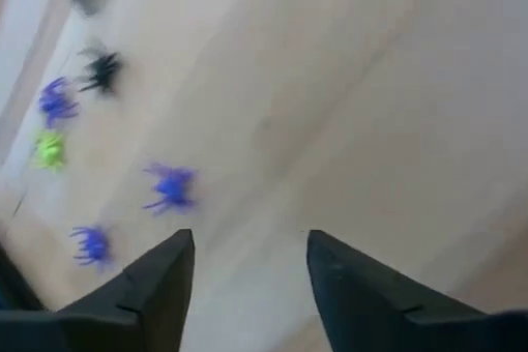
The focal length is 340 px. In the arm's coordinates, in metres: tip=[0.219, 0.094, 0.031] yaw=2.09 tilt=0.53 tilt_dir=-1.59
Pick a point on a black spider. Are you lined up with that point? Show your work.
Black spider: pixel (103, 68)
Spot straight below the gripper: (292, 224)
Offset right in the image ≈ -0.106 m
Offset up in the image ≈ 0.080 m
Image right, in the arm's axes = (cos(yaw), sin(yaw)) = (cos(2.09), sin(2.09)) = (-0.496, 0.868)
Image up, in the arm's axes = (-sin(yaw), cos(yaw)) = (-0.868, -0.496)
Move = offset right * image right + offset up * image up = -0.106 * (-0.496, 0.868) + 0.080 * (-0.868, -0.496) = (-0.017, -0.132) m
New position = tip + move = (0.219, 0.094) + (-0.017, -0.132) = (0.202, -0.038) m
Distance to move = sqrt((-0.017)^2 + (-0.132)^2) = 0.133 m
Lined up (within 0.02 m)? 0.133 >= 0.02, so no
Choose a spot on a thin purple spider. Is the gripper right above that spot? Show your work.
Thin purple spider: pixel (57, 105)
Spot straight below the gripper: (292, 224)
Offset right in the image ≈ -0.147 m
Offset up in the image ≈ 0.063 m
Image right, in the arm's axes = (cos(yaw), sin(yaw)) = (cos(2.09), sin(2.09)) = (-0.496, 0.868)
Image up, in the arm's axes = (-sin(yaw), cos(yaw)) = (-0.868, -0.496)
Move = offset right * image right + offset up * image up = -0.147 * (-0.496, 0.868) + 0.063 * (-0.868, -0.496) = (0.018, -0.159) m
New position = tip + move = (0.219, 0.094) + (0.018, -0.159) = (0.237, -0.065) m
Distance to move = sqrt(0.018^2 + (-0.159)^2) = 0.160 m
Lined up (within 0.02 m)? 0.160 >= 0.02, so no
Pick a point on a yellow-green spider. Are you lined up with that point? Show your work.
Yellow-green spider: pixel (50, 144)
Spot straight below the gripper: (292, 224)
Offset right in the image ≈ -0.158 m
Offset up in the image ≈ 0.040 m
Image right, in the arm's axes = (cos(yaw), sin(yaw)) = (cos(2.09), sin(2.09)) = (-0.496, 0.868)
Image up, in the arm's axes = (-sin(yaw), cos(yaw)) = (-0.868, -0.496)
Move = offset right * image right + offset up * image up = -0.158 * (-0.496, 0.868) + 0.040 * (-0.868, -0.496) = (0.044, -0.157) m
New position = tip + move = (0.219, 0.094) + (0.044, -0.157) = (0.263, -0.063) m
Distance to move = sqrt(0.044^2 + (-0.157)^2) = 0.163 m
Lined up (within 0.02 m)? 0.163 >= 0.02, so no
